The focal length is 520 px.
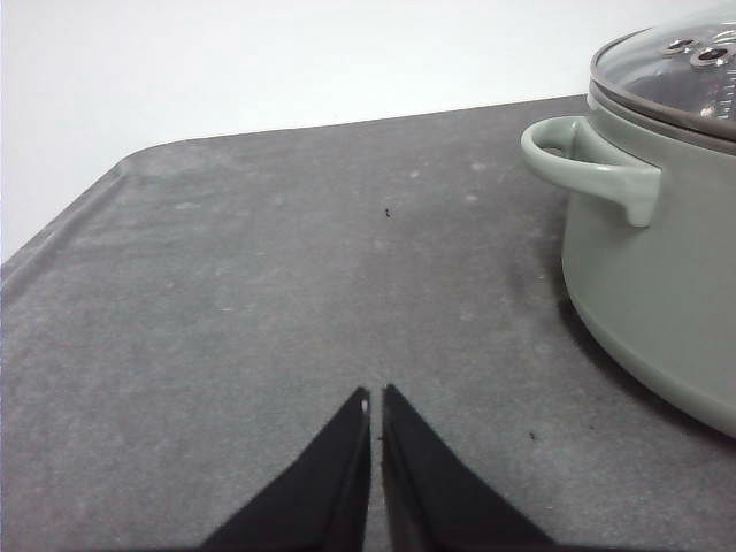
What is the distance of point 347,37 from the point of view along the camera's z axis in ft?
2.17

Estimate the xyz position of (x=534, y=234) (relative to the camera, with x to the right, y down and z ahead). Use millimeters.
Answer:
(119, -32, 411)

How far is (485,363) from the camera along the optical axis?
295mm

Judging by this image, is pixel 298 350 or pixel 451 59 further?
pixel 451 59

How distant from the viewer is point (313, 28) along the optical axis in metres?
0.66

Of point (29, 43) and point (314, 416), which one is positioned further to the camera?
point (29, 43)

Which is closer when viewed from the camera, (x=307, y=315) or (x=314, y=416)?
(x=314, y=416)

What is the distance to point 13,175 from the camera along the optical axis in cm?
73.7

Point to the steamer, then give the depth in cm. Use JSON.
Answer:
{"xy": [656, 254], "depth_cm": 21.0}

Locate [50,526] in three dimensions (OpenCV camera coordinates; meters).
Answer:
(-0.152, 0.115, 0.239)

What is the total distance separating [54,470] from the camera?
26.6 centimetres

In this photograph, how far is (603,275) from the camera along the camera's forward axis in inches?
9.50

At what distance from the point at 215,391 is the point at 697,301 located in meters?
0.24

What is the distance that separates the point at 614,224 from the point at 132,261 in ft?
1.25

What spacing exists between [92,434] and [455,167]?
40.2 centimetres

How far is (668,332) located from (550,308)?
0.373ft

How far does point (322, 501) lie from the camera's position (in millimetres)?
65

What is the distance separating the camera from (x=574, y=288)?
0.28 meters
